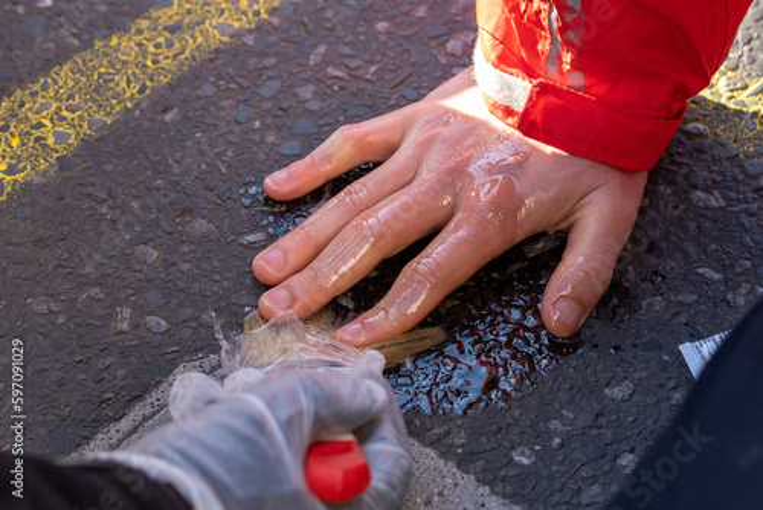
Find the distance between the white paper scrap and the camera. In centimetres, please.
48.9
